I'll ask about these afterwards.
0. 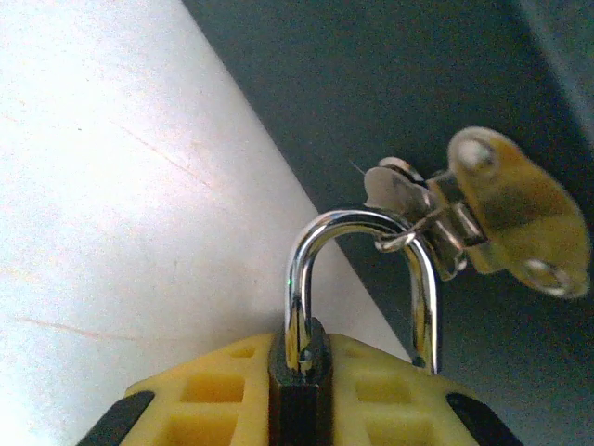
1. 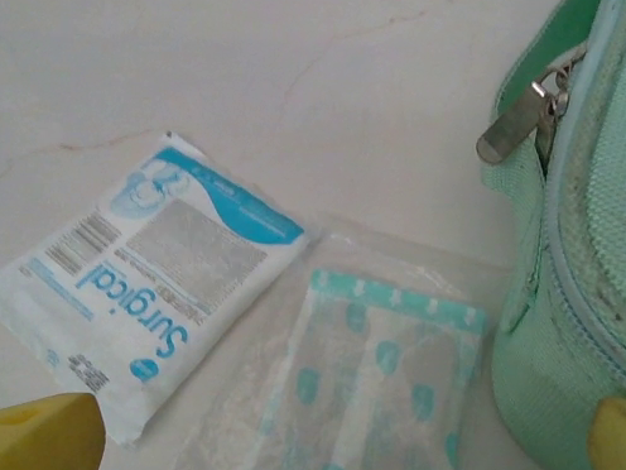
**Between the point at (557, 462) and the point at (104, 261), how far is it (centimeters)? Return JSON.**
{"value_cm": 17.8}

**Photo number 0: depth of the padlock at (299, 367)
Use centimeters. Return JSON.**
{"value_cm": 6.6}

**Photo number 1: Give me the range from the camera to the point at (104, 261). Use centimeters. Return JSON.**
{"value_cm": 20.5}

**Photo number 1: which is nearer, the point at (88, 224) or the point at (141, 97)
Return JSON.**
{"value": "point at (88, 224)"}

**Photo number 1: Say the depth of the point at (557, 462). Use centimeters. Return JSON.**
{"value_cm": 13.6}

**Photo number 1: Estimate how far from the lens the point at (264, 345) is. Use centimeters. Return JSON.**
{"value_cm": 18.0}

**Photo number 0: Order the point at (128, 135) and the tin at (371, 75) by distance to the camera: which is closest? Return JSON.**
{"value": "tin at (371, 75)"}

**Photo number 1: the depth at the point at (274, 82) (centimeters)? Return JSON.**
{"value_cm": 26.4}

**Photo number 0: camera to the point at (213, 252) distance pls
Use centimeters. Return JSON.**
{"value_cm": 9.2}

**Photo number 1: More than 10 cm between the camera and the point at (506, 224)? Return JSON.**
{"value": true}

